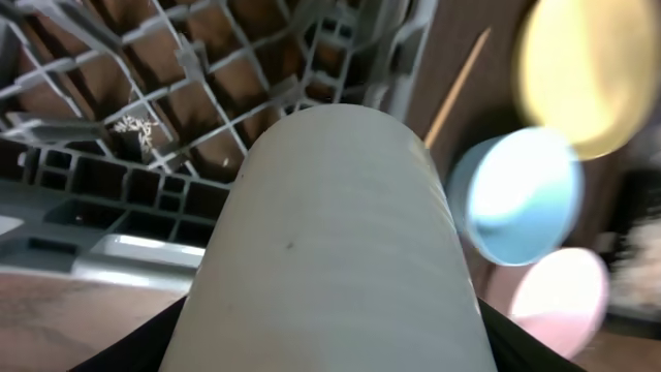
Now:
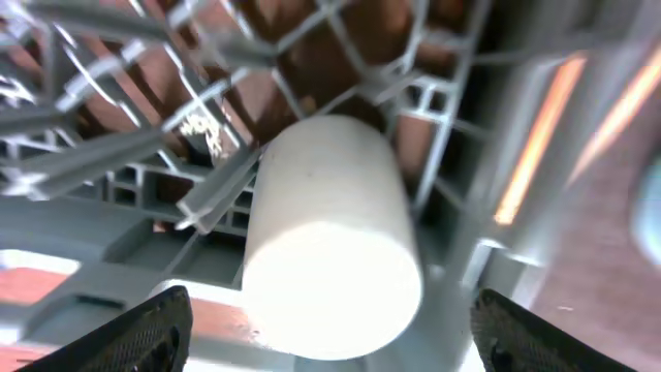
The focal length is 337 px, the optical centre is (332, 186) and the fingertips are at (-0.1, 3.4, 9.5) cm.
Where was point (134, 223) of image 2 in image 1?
[66, 200]
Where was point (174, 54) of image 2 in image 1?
[123, 64]
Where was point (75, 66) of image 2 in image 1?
[32, 63]
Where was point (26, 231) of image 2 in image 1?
out of view
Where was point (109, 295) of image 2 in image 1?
[62, 239]
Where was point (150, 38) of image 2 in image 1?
[106, 49]
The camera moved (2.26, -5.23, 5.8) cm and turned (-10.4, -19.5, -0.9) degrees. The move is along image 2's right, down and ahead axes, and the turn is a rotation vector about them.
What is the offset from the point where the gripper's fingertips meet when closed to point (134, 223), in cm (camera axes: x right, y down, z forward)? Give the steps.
Same point in image 1: (66, 200)
Lens distortion: small
With the camera's turn undone = (66, 200) rotated by (10.4, 19.5, 0.9) degrees = (216, 138)
Parallax in y = 138 - 223 = -85 px
Pixels from centre = 138 - 186 = -48 px
Depth = (focal length × move down - pixels from centre × move ahead) / parallax = (337 × (-5.23) - (-48) × 5.8) / (-85) = (-1762.51 - (-278.4)) / (-85) = -1484.11 / (-85) = 17.5 cm
Right of the camera = (x - centre x) × depth / focal length = (134 - 332) × 17.5 / 337 = -10.3 cm
Down from the camera = (y - centre y) × depth / focal length = (223 - 186) × 17.5 / 337 = 1.9 cm
Offset = (right, down, depth) - fingertips = (-10.3, 1.9, 17.5) - (-0.1, 3.4, 9.5) = (-10.2, -1.5, 8.0) cm
Between the fingers? no
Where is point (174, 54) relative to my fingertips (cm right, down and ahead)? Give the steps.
Same point in image 1: (123, 64)
Lens distortion: small
With the camera's turn undone = (123, 64) rotated by (10.4, 19.5, 0.9) degrees = (251, 9)
Parallax in x = 251 - 174 = 77 px
Pixels from centre = 251 - 332 = -81 px
Depth = (focal length × move right - pixels from centre × move ahead) / parallax = (337 × 2.26 - (-81) × 5.8) / 77 = (761.62 - (-469.8)) / 77 = 1231.42 / 77 = 16.0 cm
Right of the camera ≈ -7.6 cm
Down from the camera ≈ -6.4 cm
Offset = (right, down, depth) - fingertips = (-7.6, -6.4, 16.0) - (-0.1, 3.4, 9.5) = (-7.5, -9.8, 6.5) cm
Between the fingers? no
